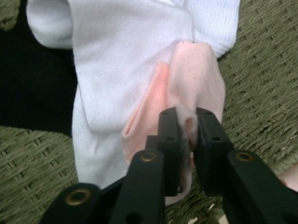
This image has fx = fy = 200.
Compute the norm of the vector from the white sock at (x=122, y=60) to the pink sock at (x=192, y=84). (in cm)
5.1
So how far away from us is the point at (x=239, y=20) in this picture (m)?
0.183
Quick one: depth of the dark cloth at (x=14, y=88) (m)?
0.156
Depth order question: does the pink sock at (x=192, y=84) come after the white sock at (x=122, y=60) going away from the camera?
no
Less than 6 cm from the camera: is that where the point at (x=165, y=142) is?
no
